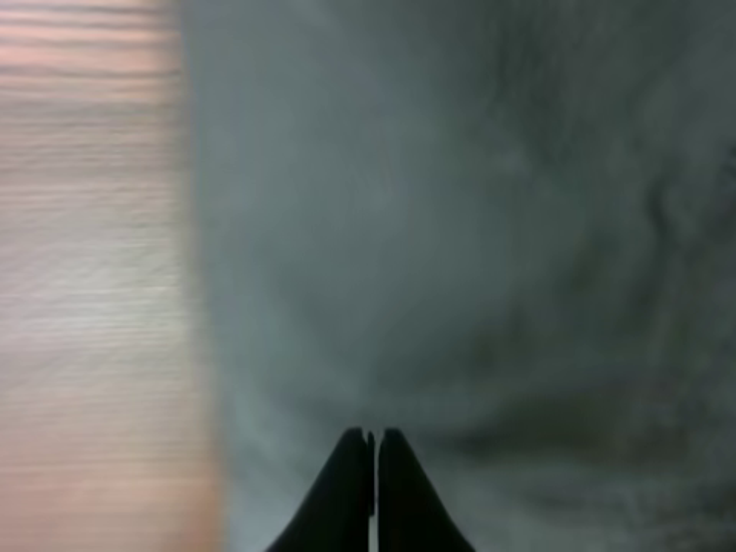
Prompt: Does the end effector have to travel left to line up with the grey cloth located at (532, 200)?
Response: no

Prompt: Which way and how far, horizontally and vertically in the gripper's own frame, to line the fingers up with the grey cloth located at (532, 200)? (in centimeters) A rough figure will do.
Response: 4 cm right; 3 cm up.

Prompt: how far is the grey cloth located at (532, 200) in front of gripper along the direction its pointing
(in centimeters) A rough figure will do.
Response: 6 cm forward.

